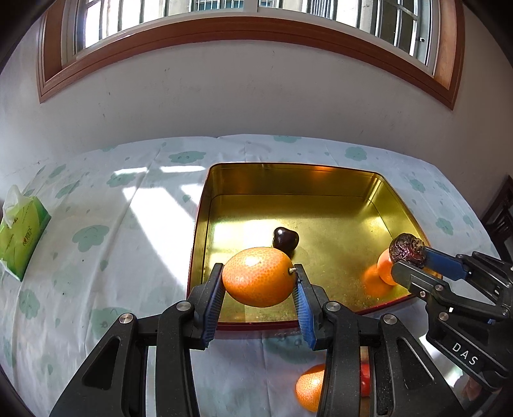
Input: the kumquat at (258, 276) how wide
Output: Approximately 38 mm.
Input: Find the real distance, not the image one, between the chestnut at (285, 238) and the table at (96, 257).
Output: Straight line: 220 mm.
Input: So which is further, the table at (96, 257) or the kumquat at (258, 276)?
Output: That's the table.
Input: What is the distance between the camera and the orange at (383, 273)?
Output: Estimated at 168 mm.
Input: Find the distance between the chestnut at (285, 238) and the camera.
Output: The chestnut at (285, 238) sits about 189 mm away.
